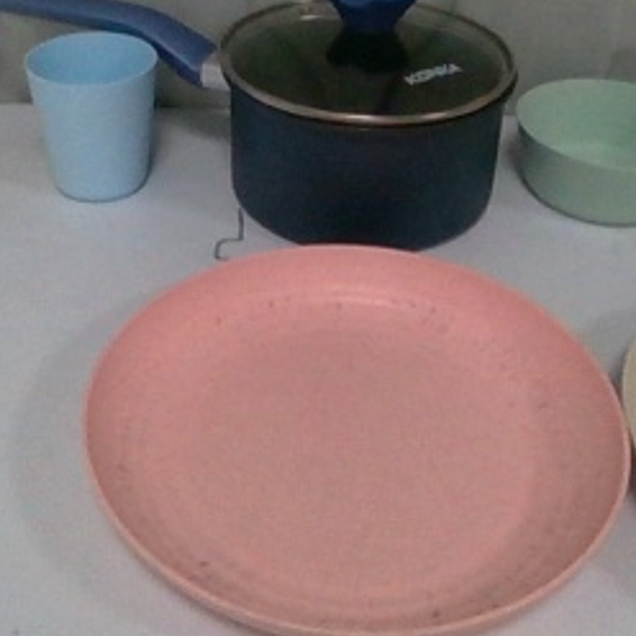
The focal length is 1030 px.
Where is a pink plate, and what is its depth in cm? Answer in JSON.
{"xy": [360, 447], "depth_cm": 45.0}
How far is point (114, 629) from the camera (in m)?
0.373
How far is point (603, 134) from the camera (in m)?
0.671
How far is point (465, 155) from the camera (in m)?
0.558
